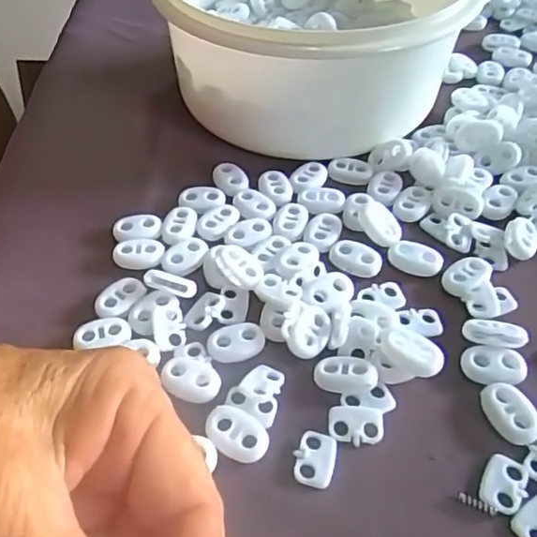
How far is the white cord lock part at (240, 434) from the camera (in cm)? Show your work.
Opposite edges: (207, 417), (266, 451)
Actual span ≈ 2.3 cm
Span in pixels = √((266 - 207)² + (451 - 417)²) = 68 px
Focal length ≈ 600 px
Depth = focal length · actual span / span in pixels = 600 · 2.3 / 68 = 20.3 cm
